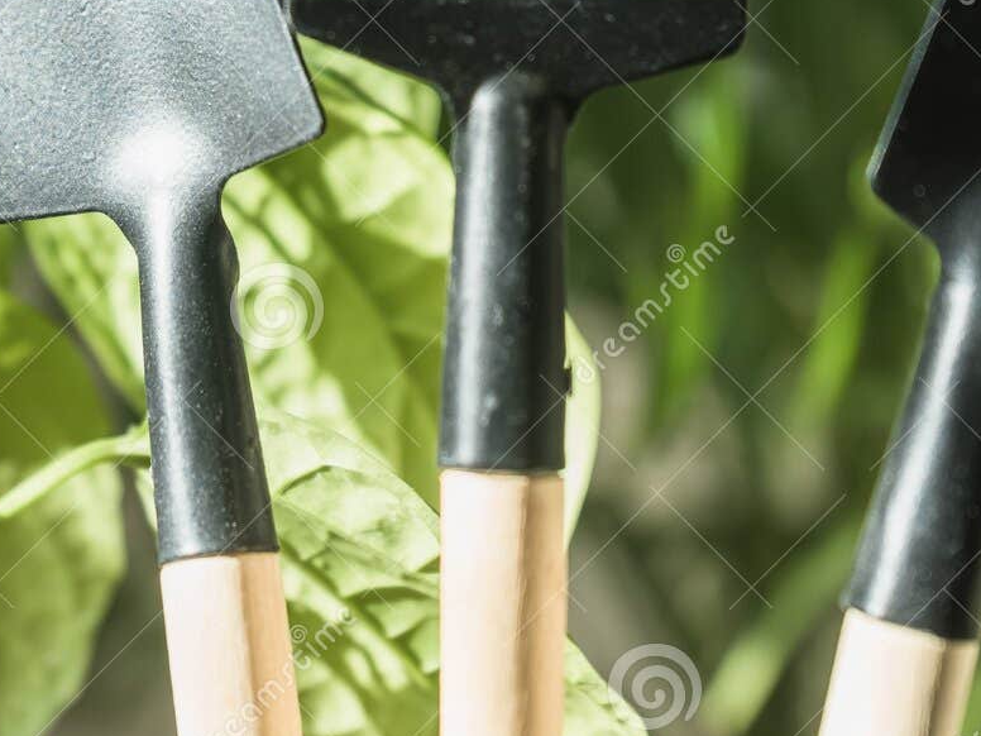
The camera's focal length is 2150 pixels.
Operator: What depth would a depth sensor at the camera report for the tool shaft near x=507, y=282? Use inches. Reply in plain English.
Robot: 8in from the camera.
